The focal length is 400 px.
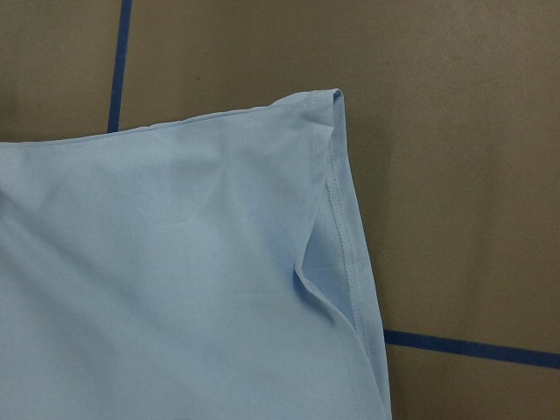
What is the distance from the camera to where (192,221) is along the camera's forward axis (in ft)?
1.049

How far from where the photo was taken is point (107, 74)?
1.147 ft

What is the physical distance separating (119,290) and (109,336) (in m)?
0.038

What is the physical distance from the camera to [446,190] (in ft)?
0.947

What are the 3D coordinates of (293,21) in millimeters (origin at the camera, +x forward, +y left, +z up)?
(320, -10, 148)

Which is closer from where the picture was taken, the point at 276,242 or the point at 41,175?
the point at 276,242

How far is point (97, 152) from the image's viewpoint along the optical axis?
34.2 cm

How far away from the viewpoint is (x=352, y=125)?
30.5 centimetres

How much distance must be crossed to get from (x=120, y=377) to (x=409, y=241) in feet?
0.818

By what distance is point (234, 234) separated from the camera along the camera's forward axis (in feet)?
1.021

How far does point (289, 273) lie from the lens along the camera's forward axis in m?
0.301

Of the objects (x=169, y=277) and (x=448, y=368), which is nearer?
(x=448, y=368)

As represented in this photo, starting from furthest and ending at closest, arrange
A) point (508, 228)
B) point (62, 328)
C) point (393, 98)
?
point (62, 328) → point (393, 98) → point (508, 228)

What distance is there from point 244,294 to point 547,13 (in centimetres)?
29.7

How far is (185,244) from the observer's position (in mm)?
320

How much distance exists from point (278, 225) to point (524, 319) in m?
0.180

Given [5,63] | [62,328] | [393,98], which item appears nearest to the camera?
[393,98]

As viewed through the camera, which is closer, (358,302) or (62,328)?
(358,302)

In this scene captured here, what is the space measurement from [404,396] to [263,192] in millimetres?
178

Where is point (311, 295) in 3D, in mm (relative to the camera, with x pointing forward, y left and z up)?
(296, -22, -63)

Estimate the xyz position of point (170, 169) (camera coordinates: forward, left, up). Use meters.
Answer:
(0.327, 0.090, 0.032)

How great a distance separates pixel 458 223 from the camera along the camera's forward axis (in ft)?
0.936

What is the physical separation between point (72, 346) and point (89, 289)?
0.049 m
